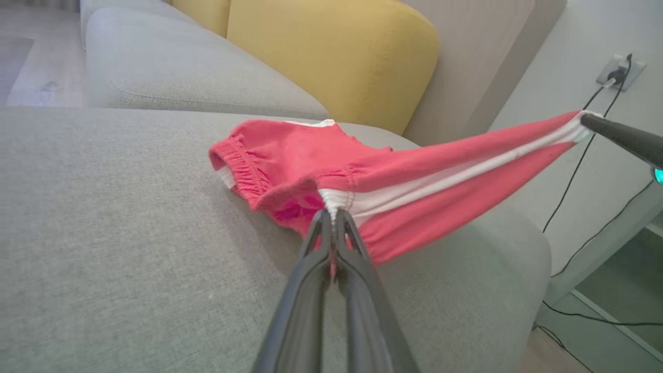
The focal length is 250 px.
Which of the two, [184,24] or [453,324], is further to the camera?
[184,24]

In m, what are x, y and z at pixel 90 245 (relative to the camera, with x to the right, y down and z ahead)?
(-0.143, 0.029, 0.145)

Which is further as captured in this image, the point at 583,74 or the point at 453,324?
the point at 583,74

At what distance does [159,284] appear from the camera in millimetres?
144

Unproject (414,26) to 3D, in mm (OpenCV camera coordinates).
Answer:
(238, -488, 709)

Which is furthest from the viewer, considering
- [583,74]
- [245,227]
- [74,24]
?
[74,24]

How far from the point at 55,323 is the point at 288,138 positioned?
20.5 cm

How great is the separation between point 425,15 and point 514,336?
1031 millimetres

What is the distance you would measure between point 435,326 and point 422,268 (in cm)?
5.6

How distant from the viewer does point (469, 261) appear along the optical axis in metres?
0.29

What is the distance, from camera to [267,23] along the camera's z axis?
107.1 cm

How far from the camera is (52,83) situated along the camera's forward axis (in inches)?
40.72

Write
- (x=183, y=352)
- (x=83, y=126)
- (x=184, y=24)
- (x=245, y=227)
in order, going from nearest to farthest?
(x=183, y=352) < (x=245, y=227) < (x=83, y=126) < (x=184, y=24)

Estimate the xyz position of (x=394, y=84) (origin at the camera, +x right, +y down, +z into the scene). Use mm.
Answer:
(198, -352, 782)

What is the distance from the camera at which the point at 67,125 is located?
9.25 inches

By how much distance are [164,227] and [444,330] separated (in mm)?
231

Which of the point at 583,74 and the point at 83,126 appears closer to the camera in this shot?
the point at 83,126

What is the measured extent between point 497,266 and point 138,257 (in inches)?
14.53

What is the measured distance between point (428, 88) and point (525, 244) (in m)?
0.70

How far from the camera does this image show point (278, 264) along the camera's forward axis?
0.601 ft

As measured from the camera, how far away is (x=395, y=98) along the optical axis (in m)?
0.82

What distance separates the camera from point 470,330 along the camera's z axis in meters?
0.22

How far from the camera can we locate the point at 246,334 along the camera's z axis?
14.2cm
